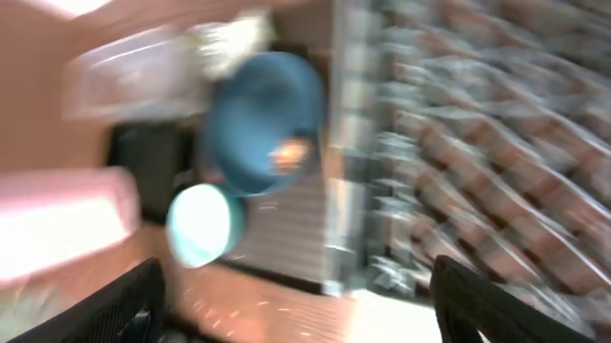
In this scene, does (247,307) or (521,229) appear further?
(247,307)

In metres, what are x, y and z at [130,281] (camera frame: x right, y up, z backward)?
(-0.048, -0.031, -0.086)

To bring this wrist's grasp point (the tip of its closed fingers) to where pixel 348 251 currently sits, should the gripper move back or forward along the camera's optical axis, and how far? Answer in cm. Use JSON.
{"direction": "forward", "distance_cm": 21.0}

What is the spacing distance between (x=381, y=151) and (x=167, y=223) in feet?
1.400

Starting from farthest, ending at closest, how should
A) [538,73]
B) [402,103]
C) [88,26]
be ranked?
[88,26] → [402,103] → [538,73]

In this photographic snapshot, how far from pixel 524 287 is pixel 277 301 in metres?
0.294

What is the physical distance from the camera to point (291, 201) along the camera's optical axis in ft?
1.428

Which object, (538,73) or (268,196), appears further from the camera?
(268,196)

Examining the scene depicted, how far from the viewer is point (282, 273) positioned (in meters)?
0.432

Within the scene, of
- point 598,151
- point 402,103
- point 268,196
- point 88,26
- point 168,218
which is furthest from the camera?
point 88,26

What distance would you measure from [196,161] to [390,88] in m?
0.356

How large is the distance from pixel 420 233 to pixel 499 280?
0.269 ft

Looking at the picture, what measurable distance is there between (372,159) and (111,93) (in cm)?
64.7

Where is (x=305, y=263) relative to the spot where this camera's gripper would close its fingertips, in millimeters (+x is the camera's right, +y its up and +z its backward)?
(5, -90, -319)

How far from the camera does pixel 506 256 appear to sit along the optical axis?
0.291 metres

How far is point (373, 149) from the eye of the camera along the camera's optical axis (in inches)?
13.68

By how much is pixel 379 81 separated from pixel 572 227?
0.750 ft

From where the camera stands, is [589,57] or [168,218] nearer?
[589,57]

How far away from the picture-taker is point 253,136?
1.593 ft

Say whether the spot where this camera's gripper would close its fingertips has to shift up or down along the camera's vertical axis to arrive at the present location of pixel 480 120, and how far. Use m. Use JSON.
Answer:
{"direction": "up", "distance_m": 0.085}

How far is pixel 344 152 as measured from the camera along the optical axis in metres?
0.296

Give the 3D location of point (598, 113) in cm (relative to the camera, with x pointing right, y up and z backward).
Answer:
(25.2, 4.8, -26.2)

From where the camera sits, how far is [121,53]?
61.1 centimetres

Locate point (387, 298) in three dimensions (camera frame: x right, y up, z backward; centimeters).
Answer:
(9.0, -13.7, -32.8)

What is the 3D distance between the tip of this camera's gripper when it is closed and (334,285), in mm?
207

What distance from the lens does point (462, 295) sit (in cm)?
8.8

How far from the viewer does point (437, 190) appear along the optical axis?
33.1cm
